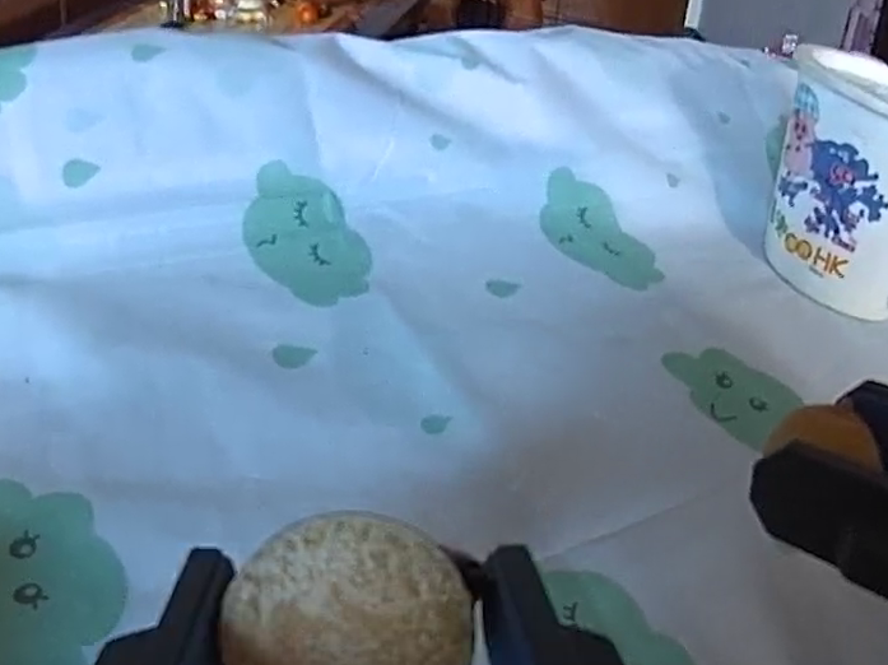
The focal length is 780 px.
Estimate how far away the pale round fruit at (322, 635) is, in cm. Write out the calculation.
True span ~ 3.4 cm
Edge pixels: (221, 635), (473, 635)
Apparent span = 473 - 221 = 252 px
Distance = focal length * true span / apparent span = 780 * 3.4 / 252 = 10.5 cm
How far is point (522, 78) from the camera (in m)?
0.322
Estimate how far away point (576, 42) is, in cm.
34.4
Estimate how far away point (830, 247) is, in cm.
27.6
